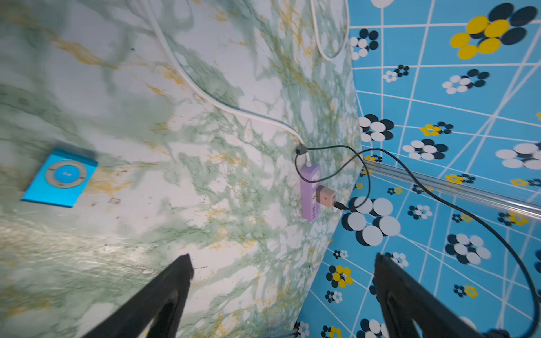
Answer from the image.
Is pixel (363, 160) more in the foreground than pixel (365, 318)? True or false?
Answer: False
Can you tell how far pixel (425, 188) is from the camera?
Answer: 82.4 cm
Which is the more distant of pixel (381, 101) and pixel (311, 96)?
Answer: Pixel (381, 101)
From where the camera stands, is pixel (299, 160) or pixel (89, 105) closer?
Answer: Pixel (89, 105)
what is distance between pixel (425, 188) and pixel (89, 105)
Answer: 105.1 cm
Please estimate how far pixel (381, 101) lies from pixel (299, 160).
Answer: 40.4 cm
